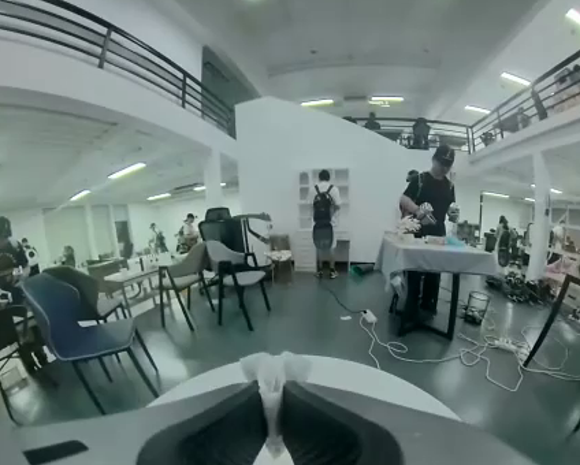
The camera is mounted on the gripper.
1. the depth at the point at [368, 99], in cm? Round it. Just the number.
773
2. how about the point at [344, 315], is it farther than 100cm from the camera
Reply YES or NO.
YES
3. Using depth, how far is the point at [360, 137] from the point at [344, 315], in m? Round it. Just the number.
3.62
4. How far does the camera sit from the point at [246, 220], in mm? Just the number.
3312
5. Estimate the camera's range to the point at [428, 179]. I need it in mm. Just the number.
1854
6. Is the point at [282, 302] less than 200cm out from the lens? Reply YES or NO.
NO
